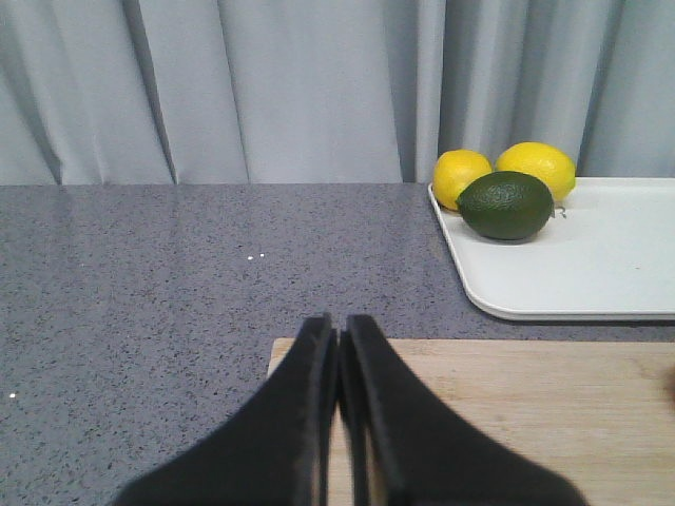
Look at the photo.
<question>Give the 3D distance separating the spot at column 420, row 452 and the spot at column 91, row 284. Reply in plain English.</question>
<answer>Best guess: 43.7cm.</answer>
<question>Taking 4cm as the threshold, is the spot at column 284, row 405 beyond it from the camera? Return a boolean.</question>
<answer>True</answer>
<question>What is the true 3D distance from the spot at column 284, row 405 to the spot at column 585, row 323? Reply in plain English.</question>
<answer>approx 37.1cm</answer>
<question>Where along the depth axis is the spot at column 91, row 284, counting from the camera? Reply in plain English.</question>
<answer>I'd estimate 44.3cm.</answer>
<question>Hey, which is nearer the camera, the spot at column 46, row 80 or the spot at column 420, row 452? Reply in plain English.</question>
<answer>That's the spot at column 420, row 452.</answer>
